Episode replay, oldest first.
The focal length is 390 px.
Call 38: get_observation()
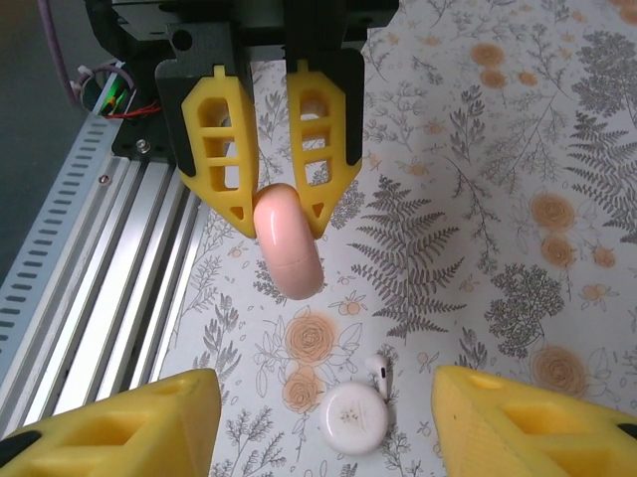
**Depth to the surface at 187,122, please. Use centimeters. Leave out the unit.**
12.9

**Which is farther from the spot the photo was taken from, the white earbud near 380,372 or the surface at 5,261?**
surface at 5,261

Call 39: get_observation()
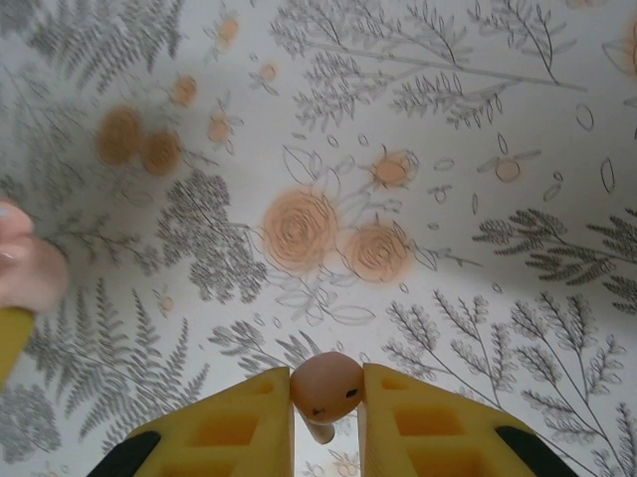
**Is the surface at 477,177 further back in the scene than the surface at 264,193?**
No

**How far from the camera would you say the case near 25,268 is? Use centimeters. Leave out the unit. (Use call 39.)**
14.0

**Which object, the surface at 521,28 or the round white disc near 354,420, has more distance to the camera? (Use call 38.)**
surface at 521,28

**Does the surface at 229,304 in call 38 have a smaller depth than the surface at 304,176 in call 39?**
No

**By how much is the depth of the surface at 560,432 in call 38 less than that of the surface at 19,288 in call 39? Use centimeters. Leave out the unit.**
7.4

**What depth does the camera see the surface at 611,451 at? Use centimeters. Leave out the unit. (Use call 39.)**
13.8

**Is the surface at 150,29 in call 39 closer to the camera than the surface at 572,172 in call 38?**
Yes

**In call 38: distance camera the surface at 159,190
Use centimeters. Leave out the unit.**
38.3

